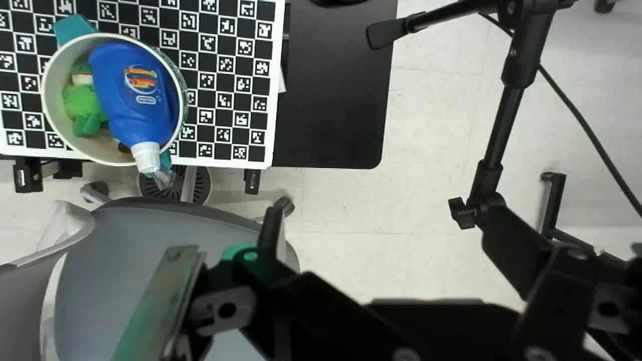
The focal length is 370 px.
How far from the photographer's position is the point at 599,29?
4.478 feet

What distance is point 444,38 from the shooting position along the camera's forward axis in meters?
1.276

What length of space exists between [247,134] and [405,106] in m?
0.967

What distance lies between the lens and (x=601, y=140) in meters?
1.474

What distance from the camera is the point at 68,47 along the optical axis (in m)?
0.337

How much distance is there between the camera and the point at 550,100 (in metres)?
1.397

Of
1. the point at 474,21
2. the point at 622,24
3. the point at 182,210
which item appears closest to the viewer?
the point at 182,210

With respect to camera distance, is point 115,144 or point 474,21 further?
point 474,21

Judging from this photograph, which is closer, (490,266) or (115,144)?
(115,144)

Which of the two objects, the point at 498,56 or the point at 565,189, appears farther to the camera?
the point at 565,189

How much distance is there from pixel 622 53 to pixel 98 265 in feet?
6.049

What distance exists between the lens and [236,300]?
103 mm

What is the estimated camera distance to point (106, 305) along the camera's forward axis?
750mm

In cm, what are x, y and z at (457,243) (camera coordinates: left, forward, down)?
(-55.2, 147.9, 25.4)

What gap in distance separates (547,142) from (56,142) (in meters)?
1.569

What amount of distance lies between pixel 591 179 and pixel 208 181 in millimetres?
1513

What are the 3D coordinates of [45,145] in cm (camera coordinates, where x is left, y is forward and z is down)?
(30.6, 41.0, -3.9)

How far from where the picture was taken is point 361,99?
614 millimetres

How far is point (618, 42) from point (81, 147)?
5.811 ft

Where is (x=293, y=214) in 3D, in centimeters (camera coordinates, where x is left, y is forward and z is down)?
(9.7, 133.8, 12.4)

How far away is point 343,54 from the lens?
59.0 cm

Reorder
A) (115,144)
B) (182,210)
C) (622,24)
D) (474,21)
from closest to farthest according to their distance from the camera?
(115,144) → (182,210) → (474,21) → (622,24)

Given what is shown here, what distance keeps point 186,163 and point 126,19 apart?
168 millimetres
